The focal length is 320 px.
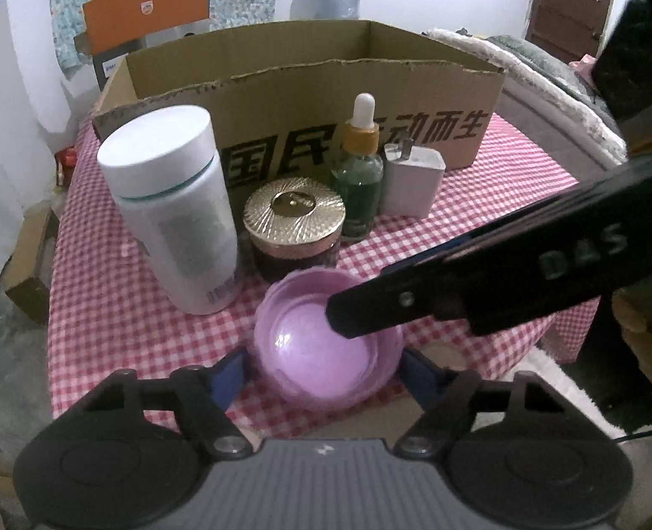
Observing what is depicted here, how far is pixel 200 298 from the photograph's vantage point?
166 millimetres

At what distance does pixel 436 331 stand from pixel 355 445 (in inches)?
5.26

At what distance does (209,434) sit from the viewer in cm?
6.2

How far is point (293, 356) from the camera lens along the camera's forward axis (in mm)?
149

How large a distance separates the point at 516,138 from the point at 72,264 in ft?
1.79

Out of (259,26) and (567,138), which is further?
(567,138)

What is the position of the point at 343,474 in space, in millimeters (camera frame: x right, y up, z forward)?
(3, -40, 51)

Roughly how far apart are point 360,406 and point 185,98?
0.18 m

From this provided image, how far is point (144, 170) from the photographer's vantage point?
100 mm

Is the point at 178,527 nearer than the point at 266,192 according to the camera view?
Yes

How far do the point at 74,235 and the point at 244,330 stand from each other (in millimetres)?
191

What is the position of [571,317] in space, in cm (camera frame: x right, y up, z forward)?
(40.3, -8.1, 40.1)

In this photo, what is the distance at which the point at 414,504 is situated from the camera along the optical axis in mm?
41

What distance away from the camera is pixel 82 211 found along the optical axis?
23.2 centimetres

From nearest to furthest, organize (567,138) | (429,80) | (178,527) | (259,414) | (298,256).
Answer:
(178,527) < (259,414) < (298,256) < (429,80) < (567,138)

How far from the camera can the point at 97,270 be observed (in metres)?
0.20

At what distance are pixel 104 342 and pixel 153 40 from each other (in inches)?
44.69

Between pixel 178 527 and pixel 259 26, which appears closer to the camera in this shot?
pixel 178 527

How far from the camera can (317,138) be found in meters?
0.19

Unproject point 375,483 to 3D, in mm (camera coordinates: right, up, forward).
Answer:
(9, -40, 48)

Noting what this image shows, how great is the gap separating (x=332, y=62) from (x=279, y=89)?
34 millimetres

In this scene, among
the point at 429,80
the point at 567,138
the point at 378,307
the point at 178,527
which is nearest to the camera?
the point at 178,527

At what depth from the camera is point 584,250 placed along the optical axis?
0.05 metres
